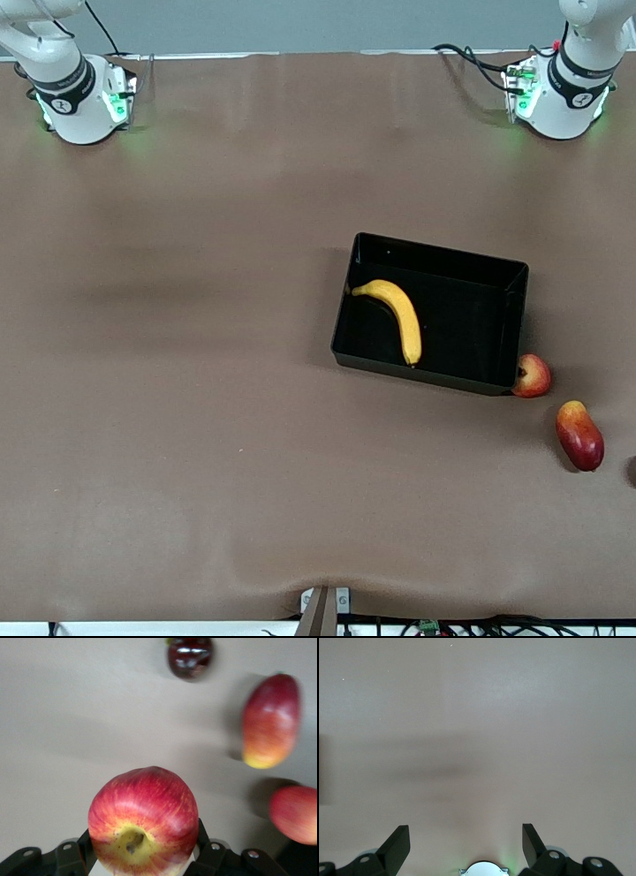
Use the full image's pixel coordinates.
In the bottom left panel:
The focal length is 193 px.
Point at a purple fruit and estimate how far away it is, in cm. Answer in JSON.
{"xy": [190, 656], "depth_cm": 23.1}
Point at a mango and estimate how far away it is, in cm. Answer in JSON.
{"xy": [271, 720], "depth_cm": 22.5}
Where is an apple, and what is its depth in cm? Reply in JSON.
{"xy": [143, 821], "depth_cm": 10.4}
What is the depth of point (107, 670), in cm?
29.7
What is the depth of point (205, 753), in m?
0.31
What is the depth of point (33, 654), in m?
0.31
